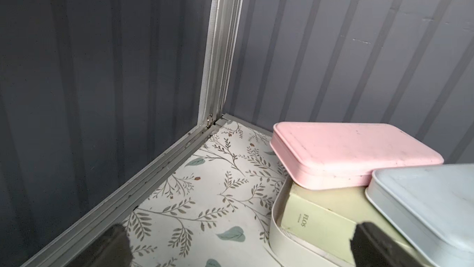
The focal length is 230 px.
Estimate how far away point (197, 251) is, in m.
0.24
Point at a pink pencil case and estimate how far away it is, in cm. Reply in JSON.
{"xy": [331, 155], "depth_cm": 23.4}
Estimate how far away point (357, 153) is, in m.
0.25
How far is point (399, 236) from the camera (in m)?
0.19
